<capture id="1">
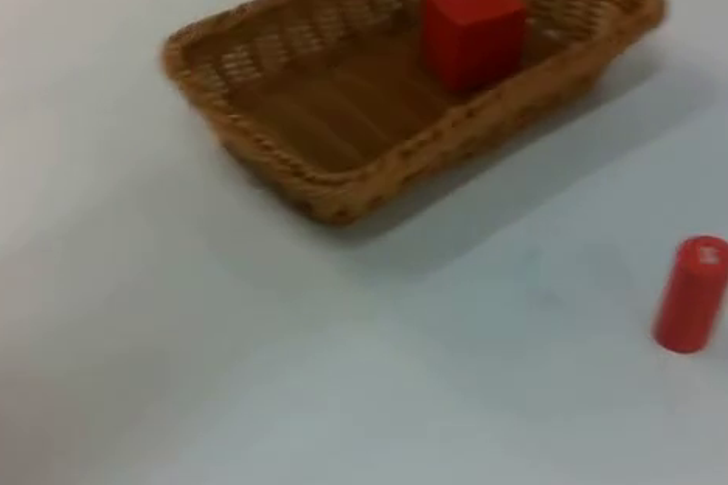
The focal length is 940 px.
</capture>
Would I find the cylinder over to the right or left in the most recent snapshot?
right
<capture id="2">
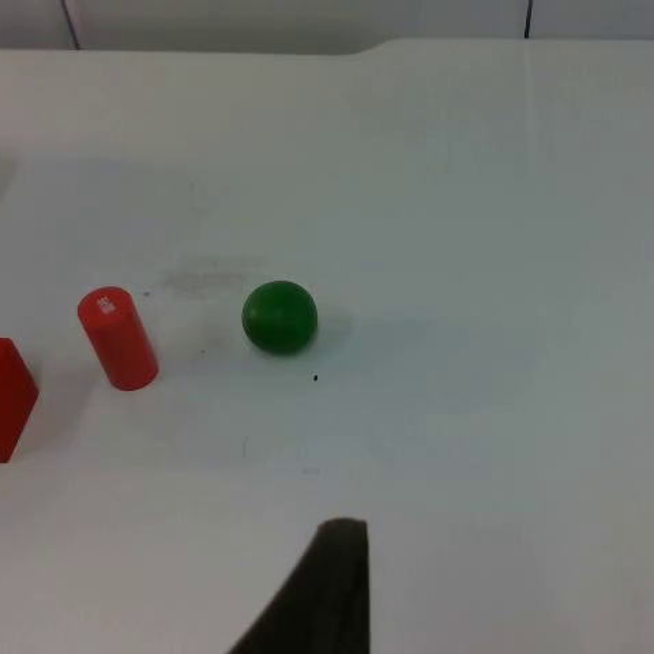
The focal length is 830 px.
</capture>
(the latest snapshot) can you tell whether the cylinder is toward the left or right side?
left
